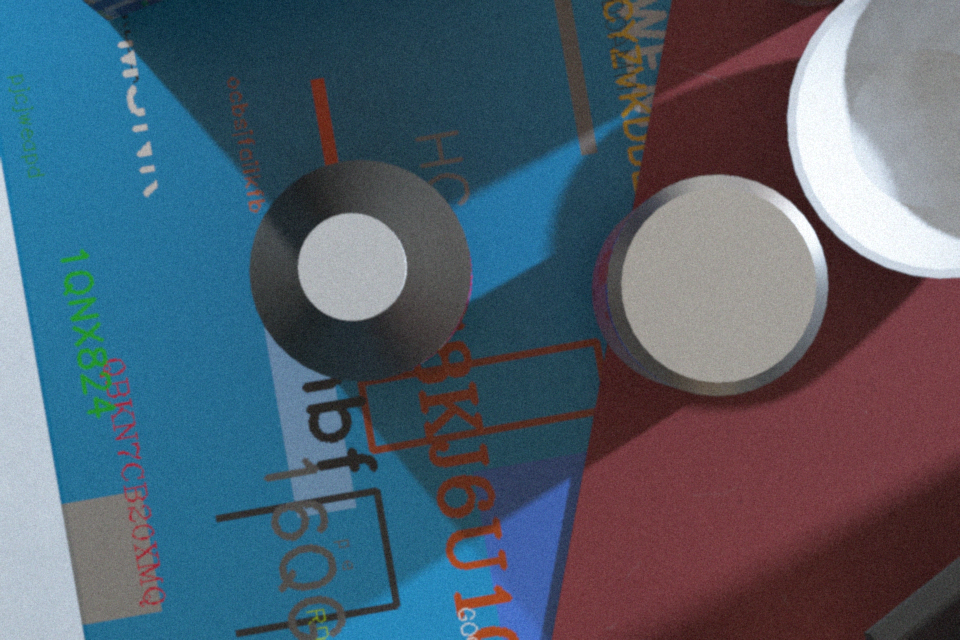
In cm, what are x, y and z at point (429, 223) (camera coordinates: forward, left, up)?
(81.0, 1.5, 2.8)

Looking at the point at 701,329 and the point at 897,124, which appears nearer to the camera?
the point at 701,329

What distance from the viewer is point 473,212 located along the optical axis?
0.946 metres

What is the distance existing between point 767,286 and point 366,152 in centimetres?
18.2

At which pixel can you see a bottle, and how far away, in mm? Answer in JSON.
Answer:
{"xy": [360, 271], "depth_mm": 771}

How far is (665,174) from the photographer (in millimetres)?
943

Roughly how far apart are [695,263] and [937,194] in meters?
0.152

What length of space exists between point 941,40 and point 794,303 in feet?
0.524

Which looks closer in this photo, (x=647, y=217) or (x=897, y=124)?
(x=647, y=217)

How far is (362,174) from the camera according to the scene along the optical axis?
0.816m

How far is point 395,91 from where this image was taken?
0.946 m

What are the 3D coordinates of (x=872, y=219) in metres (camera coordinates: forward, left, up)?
(0.930, -0.132, 0.034)

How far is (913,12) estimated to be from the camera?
92.9 cm

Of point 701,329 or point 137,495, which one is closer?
point 701,329

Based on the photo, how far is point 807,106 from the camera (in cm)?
92.1

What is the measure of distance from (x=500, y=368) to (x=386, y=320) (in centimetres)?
15.4

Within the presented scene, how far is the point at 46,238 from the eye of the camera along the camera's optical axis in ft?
3.102

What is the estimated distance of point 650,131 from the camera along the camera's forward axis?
94.3cm
